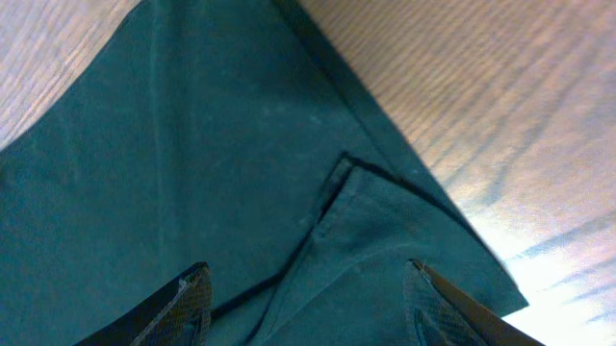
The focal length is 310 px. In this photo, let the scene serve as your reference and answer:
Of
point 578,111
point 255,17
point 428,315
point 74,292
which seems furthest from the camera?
point 74,292

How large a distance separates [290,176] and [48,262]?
23.6cm

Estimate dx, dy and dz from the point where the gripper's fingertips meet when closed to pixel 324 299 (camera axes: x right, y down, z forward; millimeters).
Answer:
(14, 54, 121)

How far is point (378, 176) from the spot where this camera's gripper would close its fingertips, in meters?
0.117

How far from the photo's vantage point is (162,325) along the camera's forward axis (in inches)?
2.59

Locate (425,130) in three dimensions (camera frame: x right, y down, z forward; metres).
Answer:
(0.073, -0.025, 0.188)

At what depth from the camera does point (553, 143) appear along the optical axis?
0.568ft

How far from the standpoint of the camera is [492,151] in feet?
0.593

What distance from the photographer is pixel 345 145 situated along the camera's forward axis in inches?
7.86

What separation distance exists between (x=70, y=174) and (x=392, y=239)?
0.841 ft

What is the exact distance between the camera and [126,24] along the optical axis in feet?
0.734

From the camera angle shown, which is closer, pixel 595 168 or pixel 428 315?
pixel 428 315

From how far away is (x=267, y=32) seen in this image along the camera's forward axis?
0.662 ft

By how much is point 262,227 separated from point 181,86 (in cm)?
11.5

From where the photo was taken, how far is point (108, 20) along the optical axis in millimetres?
227

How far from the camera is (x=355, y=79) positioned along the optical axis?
0.633 feet

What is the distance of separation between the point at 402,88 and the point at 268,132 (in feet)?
0.294

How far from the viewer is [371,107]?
0.193m

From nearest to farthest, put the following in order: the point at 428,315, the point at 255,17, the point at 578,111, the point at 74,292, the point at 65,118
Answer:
the point at 428,315 → the point at 578,111 → the point at 255,17 → the point at 65,118 → the point at 74,292

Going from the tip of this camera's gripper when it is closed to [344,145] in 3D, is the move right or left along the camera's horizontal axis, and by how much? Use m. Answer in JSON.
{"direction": "right", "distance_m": 0.025}

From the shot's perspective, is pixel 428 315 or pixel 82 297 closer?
pixel 428 315

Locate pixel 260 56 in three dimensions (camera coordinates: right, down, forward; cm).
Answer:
(-2.9, -7.6, 20.5)

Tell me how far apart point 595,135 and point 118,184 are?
314 millimetres

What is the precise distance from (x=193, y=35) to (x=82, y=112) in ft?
0.372

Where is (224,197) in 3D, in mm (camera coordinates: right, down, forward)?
(-58, 19, 224)

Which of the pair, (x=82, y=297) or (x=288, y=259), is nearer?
(x=288, y=259)

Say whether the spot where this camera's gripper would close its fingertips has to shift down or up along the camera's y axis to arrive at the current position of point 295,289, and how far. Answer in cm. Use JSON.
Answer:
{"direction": "down", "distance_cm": 4.9}
